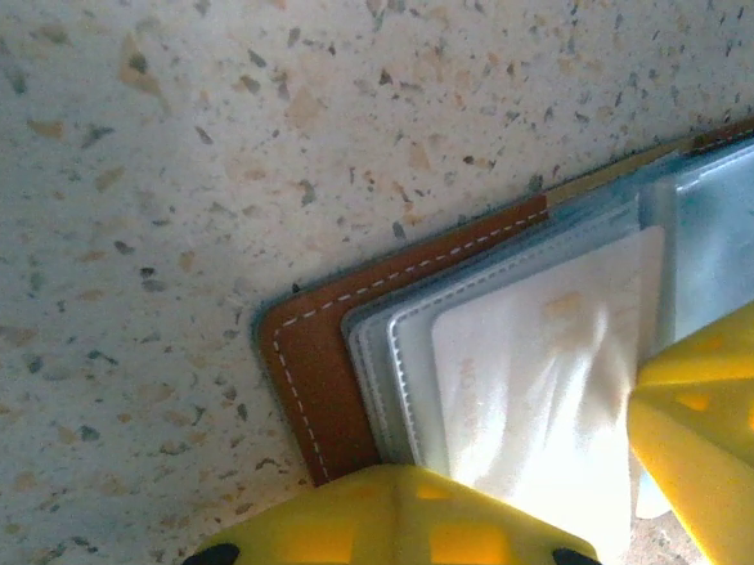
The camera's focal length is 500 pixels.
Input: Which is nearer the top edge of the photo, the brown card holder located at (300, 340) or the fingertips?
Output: the brown card holder located at (300, 340)
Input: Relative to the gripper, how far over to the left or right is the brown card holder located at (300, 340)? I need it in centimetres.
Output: left by 1.4 centimeters
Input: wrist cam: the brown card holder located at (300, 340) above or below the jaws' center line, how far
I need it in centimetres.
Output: up by 3.4 centimeters
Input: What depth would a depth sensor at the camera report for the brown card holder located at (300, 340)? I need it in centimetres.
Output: 7.6 centimeters
